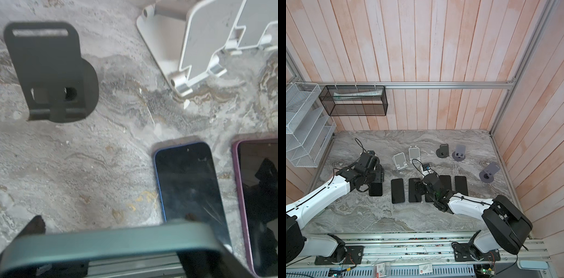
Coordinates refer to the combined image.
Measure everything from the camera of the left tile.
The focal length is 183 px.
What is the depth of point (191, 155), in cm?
22.1
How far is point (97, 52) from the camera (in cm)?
24.5
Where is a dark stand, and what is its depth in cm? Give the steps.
Position in the image: (49, 70)
Edge pixels: (18, 79), (84, 59)
Size in the image = sqrt((84 - 18)^2 + (79 - 59)^2) = 69 px
Real size: about 6.0 cm
Distance = focal length * real size / size in the image = 183 * 6.0 / 69 = 15.9 cm
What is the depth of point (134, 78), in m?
0.24
